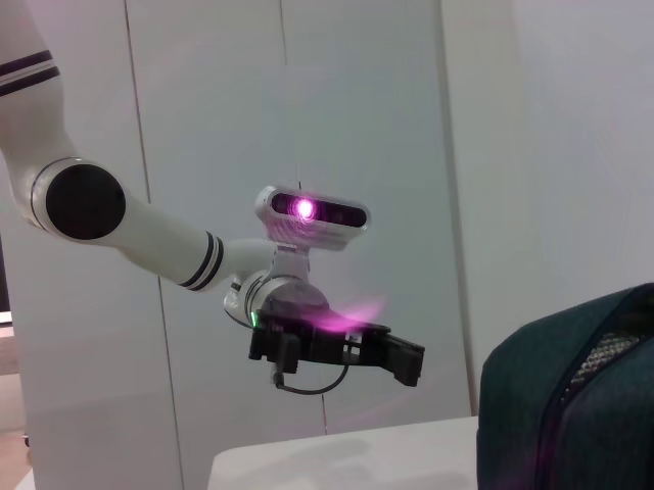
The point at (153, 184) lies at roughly 1.5 m from the camera.
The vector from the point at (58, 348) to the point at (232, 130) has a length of 0.7 m.
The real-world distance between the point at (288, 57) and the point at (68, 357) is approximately 0.9 m.
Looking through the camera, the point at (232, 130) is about 1.5 m away.
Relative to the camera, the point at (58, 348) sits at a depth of 1.5 m.
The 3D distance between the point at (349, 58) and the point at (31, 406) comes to 1.2 m.
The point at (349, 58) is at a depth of 1.5 m.
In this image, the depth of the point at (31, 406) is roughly 1.6 m.
